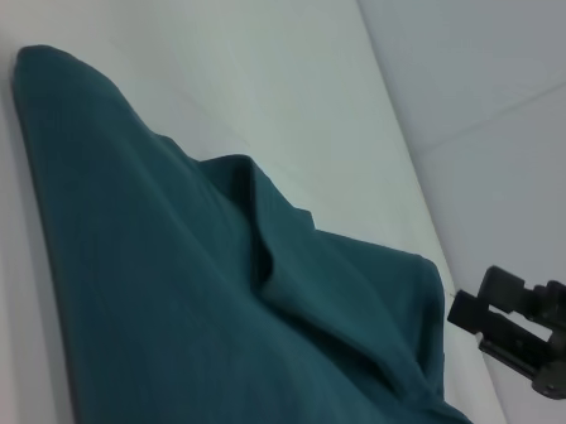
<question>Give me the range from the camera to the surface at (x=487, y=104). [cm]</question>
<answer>94.4 cm.</answer>
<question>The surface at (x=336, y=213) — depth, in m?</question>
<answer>0.623 m.</answer>
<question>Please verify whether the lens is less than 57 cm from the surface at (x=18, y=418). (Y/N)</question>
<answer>Y.</answer>
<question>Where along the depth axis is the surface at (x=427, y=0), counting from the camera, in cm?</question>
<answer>102.7 cm.</answer>
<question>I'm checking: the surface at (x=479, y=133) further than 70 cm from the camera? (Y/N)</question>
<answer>Y.</answer>
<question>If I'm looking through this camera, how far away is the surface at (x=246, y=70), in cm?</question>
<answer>57.3 cm.</answer>
